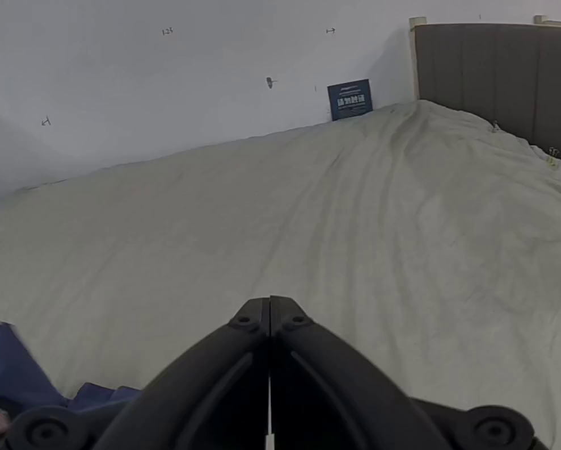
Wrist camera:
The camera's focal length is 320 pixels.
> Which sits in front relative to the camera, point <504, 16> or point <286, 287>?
Point <286, 287>.
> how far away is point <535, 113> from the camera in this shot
55.2 cm.
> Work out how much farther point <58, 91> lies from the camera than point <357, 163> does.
30.1 cm.
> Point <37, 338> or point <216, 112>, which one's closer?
Point <37, 338>.
